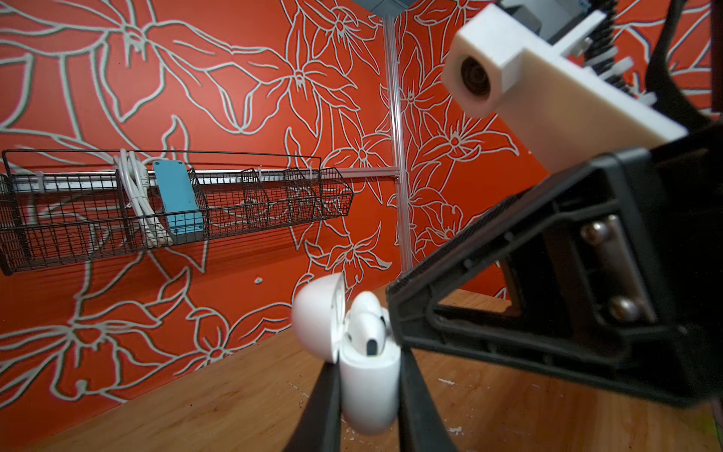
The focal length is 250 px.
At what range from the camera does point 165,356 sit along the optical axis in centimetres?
54.1

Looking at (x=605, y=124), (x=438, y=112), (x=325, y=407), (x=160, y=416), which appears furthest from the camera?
(x=438, y=112)

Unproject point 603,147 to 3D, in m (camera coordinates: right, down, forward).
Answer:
(0.091, -0.025, 0.098)

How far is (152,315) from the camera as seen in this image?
528mm

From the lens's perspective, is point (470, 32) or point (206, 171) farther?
point (206, 171)

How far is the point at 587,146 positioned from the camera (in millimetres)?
103

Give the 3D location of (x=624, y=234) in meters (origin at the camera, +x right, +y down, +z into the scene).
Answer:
(0.074, 0.005, 0.073)

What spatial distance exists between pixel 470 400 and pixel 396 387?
41.7cm

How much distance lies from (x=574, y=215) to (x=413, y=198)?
0.940 meters

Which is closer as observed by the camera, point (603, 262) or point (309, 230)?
point (603, 262)

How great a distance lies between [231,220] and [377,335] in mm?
630

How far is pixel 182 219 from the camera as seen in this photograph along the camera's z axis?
0.436 metres

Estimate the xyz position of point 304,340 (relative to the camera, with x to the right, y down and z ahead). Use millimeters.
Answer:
(-21, 38, 83)

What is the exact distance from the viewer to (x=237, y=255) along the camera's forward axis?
63.8 cm

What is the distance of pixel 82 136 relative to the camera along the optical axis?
453 mm

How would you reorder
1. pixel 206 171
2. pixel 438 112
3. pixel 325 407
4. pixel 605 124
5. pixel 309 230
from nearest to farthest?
pixel 325 407, pixel 605 124, pixel 206 171, pixel 309 230, pixel 438 112

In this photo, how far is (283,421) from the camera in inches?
15.58

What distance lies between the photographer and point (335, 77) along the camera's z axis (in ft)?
2.689

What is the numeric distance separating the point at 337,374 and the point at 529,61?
128 millimetres

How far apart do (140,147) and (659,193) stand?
0.699 m

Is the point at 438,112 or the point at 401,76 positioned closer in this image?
the point at 438,112

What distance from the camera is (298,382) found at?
1.564ft

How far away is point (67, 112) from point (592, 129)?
71.3 centimetres
